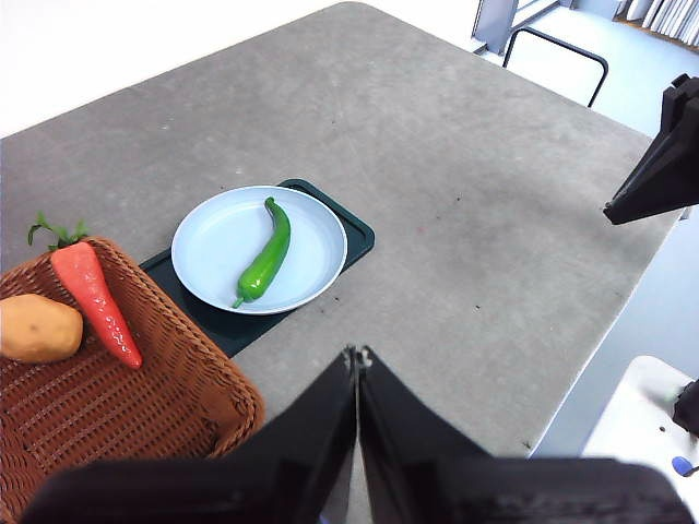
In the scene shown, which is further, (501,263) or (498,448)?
(501,263)

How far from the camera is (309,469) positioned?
0.072 meters

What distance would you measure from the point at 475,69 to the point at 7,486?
931 millimetres

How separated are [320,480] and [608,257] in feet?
2.210

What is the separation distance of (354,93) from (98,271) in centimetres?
54.1

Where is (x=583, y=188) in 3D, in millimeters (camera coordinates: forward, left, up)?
(748, -339, 112)

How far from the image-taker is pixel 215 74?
86.3cm

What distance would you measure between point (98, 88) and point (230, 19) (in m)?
0.273

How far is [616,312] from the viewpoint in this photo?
60.2 cm

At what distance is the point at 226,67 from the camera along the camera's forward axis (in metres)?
0.882

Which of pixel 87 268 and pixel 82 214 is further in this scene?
pixel 82 214

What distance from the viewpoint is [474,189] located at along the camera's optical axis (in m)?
0.726

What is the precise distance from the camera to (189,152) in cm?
72.4

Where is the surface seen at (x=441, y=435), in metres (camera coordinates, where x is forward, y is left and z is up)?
(0.085, -0.014, -0.029)

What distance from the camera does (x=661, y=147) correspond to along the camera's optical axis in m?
0.339

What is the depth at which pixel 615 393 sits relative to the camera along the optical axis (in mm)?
532

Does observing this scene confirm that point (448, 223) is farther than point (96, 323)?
Yes
